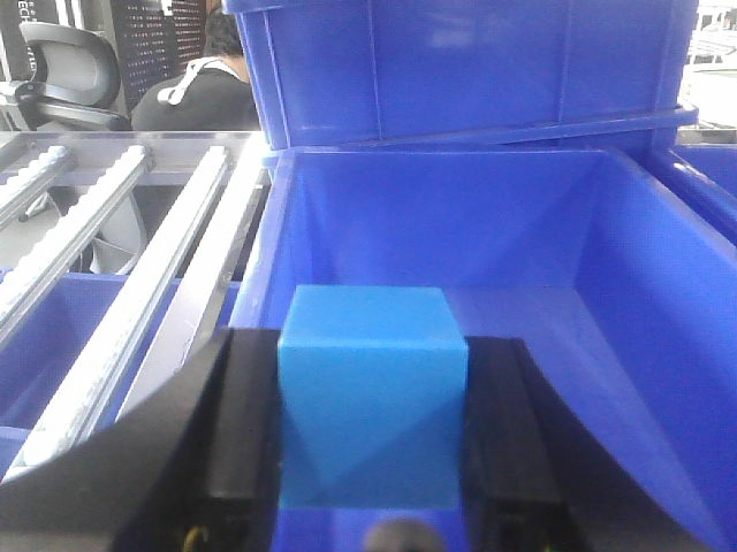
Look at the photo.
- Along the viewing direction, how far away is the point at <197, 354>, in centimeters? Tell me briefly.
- The point at <197, 354> lies at roughly 10.5 centimeters from the camera.
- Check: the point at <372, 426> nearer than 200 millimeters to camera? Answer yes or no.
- yes
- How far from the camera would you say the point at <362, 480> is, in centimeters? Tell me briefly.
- The point at <362, 480> appears at a camera distance of 11.0 centimeters.
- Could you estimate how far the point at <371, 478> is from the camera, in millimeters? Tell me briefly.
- Measured from the camera, the point at <371, 478> is 110 millimeters away.
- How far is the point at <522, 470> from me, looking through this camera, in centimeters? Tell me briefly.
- The estimated depth of the point at <522, 470> from the camera is 7.8 centimeters.
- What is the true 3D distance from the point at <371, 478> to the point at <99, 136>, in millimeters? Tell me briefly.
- The real-world distance between the point at <371, 478> and the point at <99, 136> is approximately 1080 millimeters.
